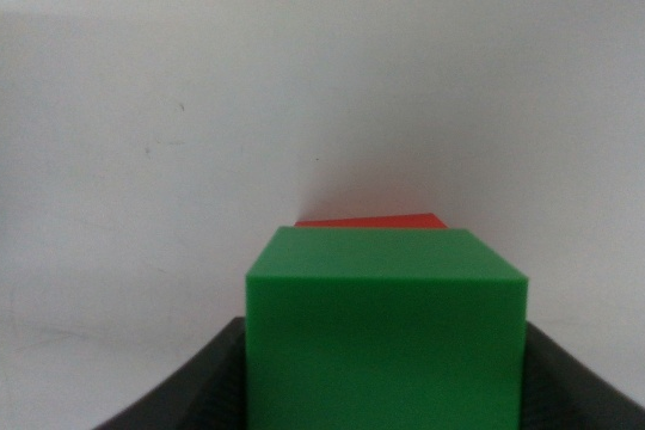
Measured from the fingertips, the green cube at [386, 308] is 0.6 inches away.
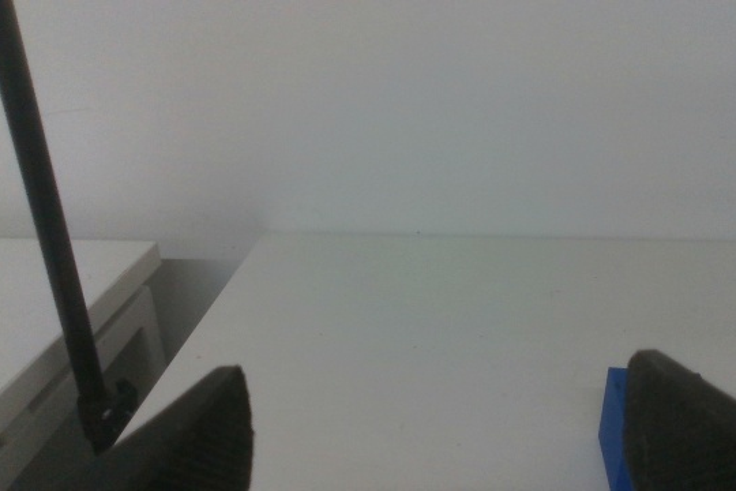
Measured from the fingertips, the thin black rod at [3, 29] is 15.4 inches away.
